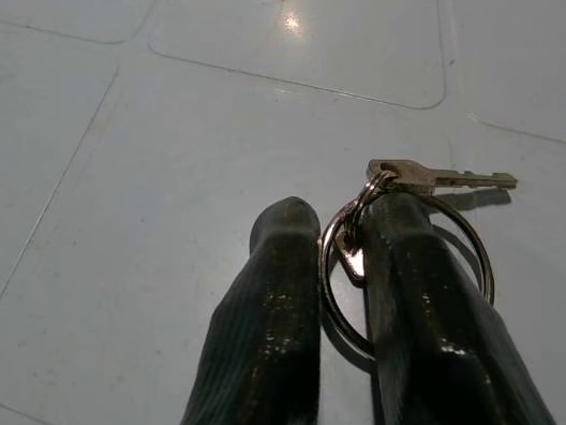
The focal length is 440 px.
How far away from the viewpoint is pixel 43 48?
14.5 cm

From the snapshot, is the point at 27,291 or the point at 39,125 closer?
the point at 27,291

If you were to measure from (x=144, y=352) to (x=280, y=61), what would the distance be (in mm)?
97

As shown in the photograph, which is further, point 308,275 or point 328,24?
point 328,24

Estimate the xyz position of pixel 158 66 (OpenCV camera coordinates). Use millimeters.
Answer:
(-41, -48, 141)

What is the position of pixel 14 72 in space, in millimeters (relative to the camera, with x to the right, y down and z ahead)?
(-87, -45, 140)

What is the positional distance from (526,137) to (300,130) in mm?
67

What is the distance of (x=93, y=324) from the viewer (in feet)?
0.325

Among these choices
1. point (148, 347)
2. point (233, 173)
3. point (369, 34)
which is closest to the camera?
point (148, 347)

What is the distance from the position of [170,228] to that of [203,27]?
0.080 metres

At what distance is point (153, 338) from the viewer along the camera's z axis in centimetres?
9.7

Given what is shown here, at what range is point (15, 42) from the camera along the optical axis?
147mm

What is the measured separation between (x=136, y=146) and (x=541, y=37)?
0.143m

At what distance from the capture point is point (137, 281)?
104 mm

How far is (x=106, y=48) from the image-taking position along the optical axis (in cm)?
14.5

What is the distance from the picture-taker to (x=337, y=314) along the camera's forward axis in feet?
0.311

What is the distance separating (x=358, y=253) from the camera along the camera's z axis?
110 millimetres

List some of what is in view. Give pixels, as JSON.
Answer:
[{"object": "key ring", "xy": [326, 268]}]
